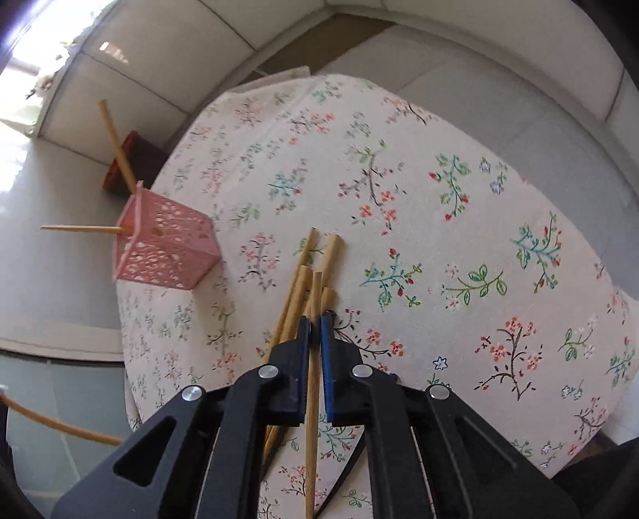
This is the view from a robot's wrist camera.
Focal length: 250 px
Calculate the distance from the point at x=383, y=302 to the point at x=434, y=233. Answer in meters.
approximately 0.059 m

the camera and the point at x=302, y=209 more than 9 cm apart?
yes

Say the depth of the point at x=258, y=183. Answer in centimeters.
approximately 24.4 cm

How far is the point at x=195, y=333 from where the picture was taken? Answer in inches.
approximately 9.9 in

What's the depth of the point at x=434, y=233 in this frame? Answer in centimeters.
approximately 15.3 cm

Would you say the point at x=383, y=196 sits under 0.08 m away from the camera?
no

